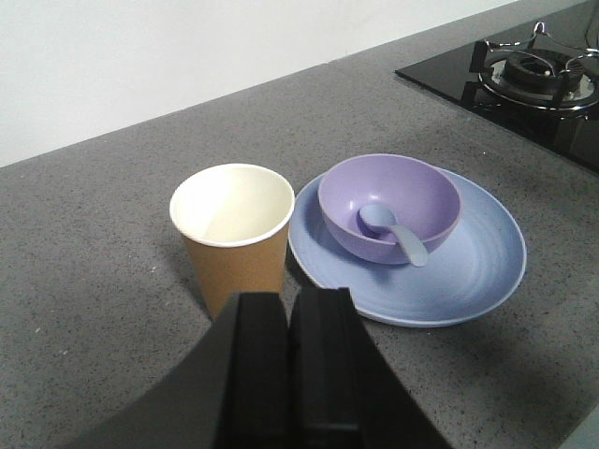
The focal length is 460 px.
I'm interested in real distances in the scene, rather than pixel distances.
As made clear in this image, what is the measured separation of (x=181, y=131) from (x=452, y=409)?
1.573 feet

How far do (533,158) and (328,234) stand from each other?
0.305 m

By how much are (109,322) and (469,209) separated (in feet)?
1.215

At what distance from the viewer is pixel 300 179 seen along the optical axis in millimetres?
559

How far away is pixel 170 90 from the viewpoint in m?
0.668

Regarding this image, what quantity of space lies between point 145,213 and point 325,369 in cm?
46.3

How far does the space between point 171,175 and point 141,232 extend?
0.103 meters

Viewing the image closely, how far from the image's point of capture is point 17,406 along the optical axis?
34.8 cm

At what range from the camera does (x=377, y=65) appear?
80.5 cm

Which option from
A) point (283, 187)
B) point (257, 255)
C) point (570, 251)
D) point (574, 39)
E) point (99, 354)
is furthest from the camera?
point (574, 39)

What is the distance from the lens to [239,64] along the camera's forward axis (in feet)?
2.336

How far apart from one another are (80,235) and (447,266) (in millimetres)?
374

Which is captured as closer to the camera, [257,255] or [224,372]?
[224,372]

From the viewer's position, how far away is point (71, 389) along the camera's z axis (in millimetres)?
358

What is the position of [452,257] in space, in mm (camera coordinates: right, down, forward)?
(157, 50, 447)

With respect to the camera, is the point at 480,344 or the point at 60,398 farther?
the point at 480,344

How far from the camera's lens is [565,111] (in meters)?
0.648

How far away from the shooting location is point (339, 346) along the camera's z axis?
3.55 inches

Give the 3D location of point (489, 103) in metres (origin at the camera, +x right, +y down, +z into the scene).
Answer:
(0.293, -0.151, 0.683)

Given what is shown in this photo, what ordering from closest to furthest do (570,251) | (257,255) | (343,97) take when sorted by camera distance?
(257,255) < (570,251) < (343,97)

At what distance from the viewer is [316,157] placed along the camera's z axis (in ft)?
1.948

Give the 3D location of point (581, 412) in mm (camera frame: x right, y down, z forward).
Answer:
(214, 151, 340)

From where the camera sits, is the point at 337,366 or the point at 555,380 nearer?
the point at 337,366
